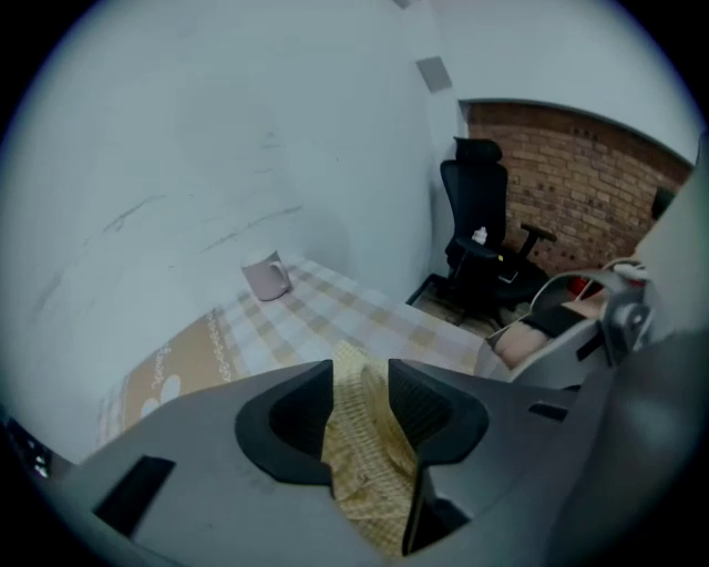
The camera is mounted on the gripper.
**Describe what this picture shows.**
A fisheye view shows a gripper holding a pale yellow cloth near a table with a checked tablecloth and a mug, with a black office chair and a brick wall in the background.

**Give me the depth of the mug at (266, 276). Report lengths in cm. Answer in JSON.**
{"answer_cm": 30.3}

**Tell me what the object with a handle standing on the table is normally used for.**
It is normally used for drinking beverages such as coffee or tea.

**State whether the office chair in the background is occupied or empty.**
No one is sitting in the office chair.

